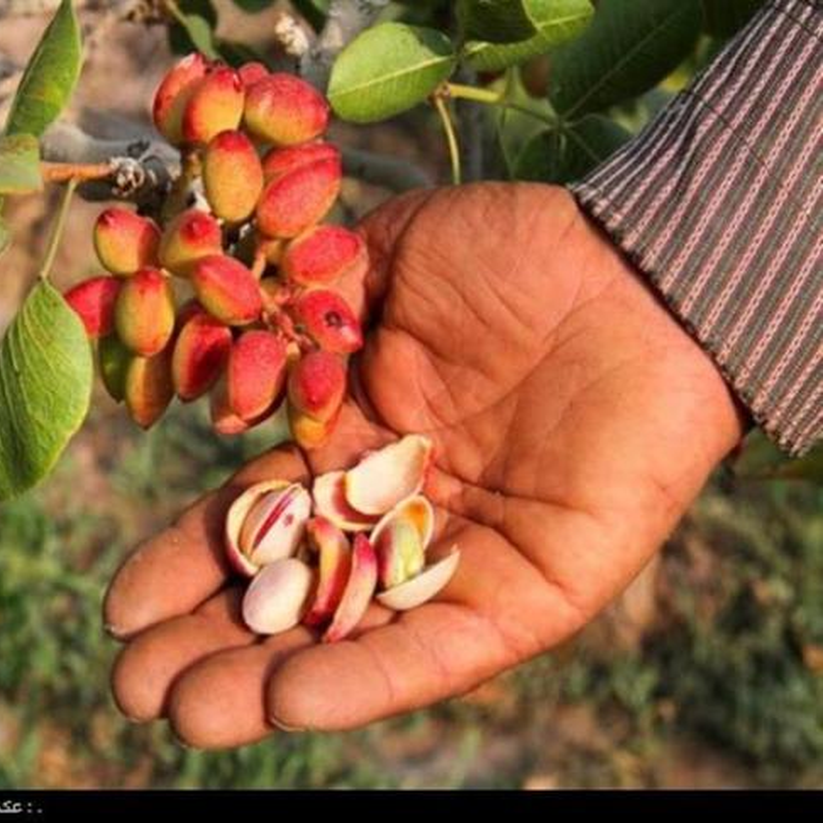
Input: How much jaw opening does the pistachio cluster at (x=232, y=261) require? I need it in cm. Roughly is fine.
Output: 6
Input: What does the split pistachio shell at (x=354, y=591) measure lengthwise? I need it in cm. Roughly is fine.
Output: 3
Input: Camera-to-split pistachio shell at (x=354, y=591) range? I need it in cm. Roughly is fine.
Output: 69
